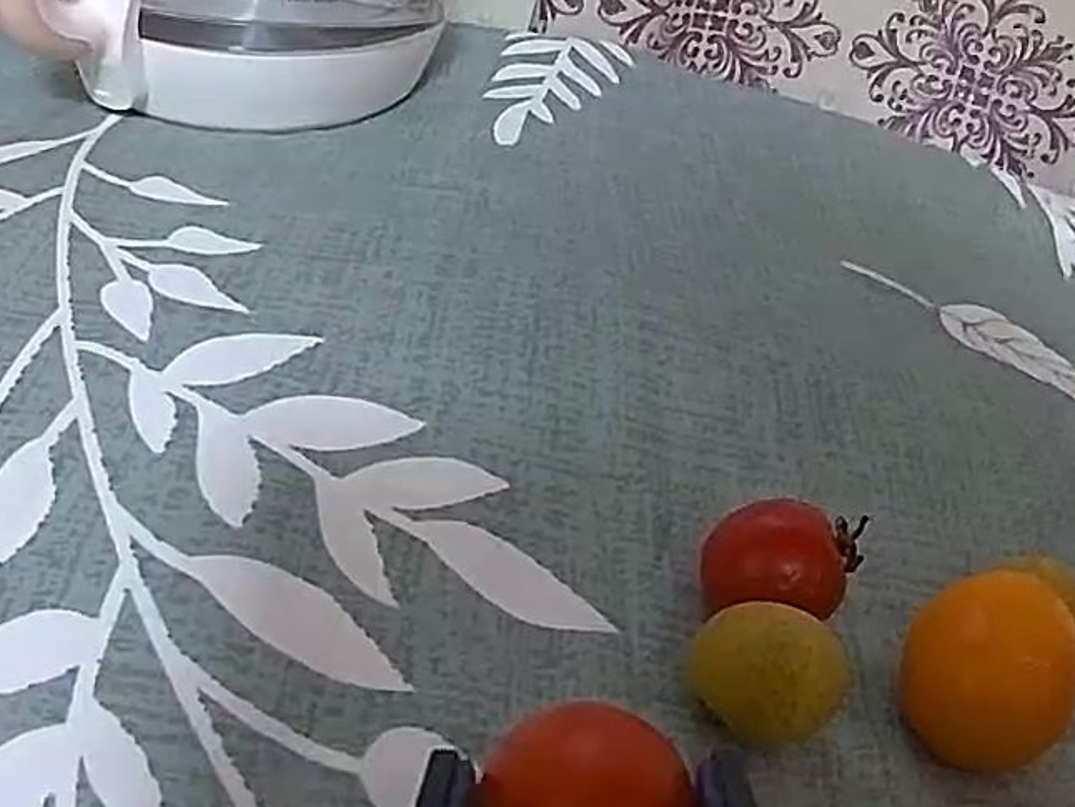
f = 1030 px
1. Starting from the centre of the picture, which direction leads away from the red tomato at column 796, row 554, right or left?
Left.
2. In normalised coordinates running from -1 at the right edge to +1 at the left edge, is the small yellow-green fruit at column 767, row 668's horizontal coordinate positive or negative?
Negative.
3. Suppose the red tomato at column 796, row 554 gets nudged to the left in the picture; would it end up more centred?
Yes.
